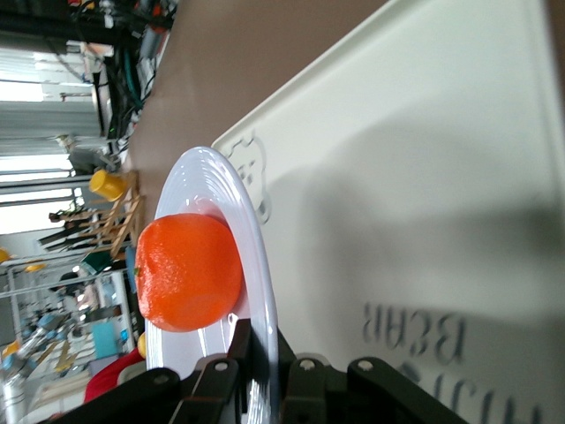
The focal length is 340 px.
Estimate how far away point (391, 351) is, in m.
0.235
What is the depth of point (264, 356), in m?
0.127
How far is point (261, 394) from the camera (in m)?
0.128
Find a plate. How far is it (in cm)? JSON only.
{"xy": [203, 185], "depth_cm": 19.6}
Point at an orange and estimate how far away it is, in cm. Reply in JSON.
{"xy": [189, 273], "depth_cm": 17.4}
